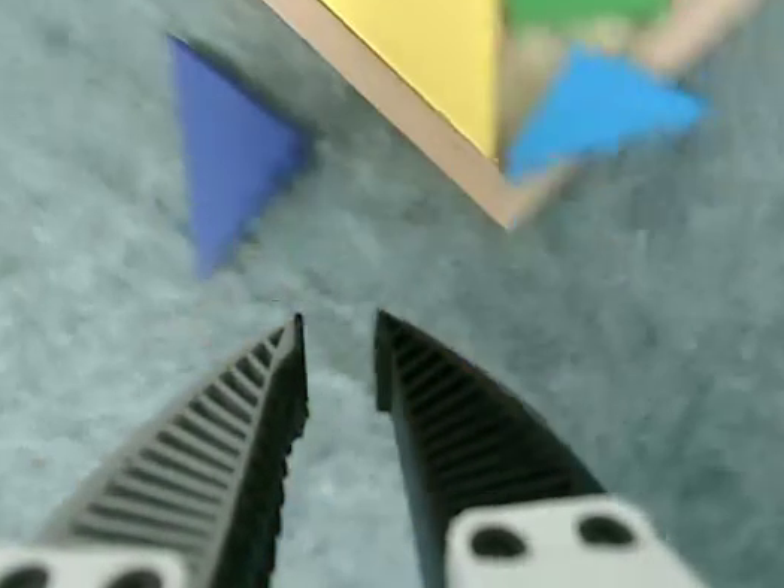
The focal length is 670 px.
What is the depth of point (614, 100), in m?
0.151
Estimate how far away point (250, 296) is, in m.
0.184
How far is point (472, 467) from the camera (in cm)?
8.7
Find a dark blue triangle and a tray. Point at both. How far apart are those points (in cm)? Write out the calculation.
Dark blue triangle: pixel (229, 148), depth ≈ 17.6 cm
Tray: pixel (345, 51), depth ≈ 17.1 cm
Offset across the image ≈ 3.9 cm
Depth offset = 17.6 − 17.1 = 0.5 cm
Total distance = √(offset across the image² + depth offset²) = √(3.9² + 0.5²) = 3.9 cm
